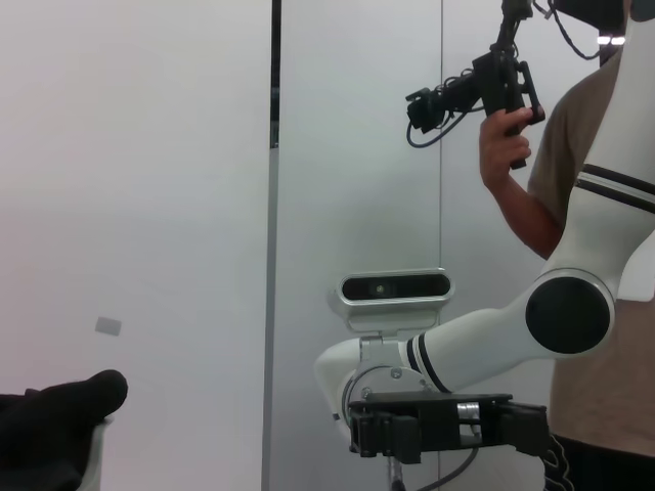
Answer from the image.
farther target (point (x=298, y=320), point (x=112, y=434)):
Point (x=298, y=320)
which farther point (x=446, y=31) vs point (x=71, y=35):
Point (x=446, y=31)
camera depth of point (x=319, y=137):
1.51 m
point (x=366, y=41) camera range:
1.54 m
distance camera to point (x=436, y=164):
1.54 m
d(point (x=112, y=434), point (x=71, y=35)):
0.52 m
